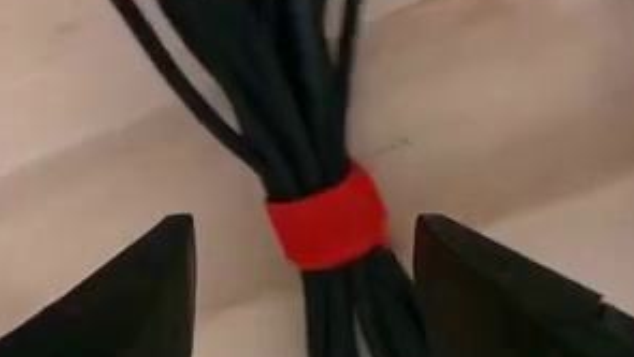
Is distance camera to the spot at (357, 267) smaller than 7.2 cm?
Nope.
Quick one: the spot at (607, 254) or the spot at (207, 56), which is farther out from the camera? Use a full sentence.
Out of the spot at (207, 56) and the spot at (607, 254), the one further from the camera is the spot at (607, 254).
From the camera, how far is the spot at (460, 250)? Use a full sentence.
The spot at (460, 250) sits 9.4 cm from the camera.
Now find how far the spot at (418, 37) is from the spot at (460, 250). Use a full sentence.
The vector from the spot at (460, 250) to the spot at (418, 37) has a length of 6.0 cm.
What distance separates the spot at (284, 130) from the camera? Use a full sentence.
The spot at (284, 130) lies at roughly 13.1 cm from the camera.
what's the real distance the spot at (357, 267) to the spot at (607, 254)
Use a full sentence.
The spot at (607, 254) lies at a distance from the spot at (357, 267) of about 5.4 cm.
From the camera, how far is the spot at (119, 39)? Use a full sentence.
The depth of the spot at (119, 39) is 13.7 cm.
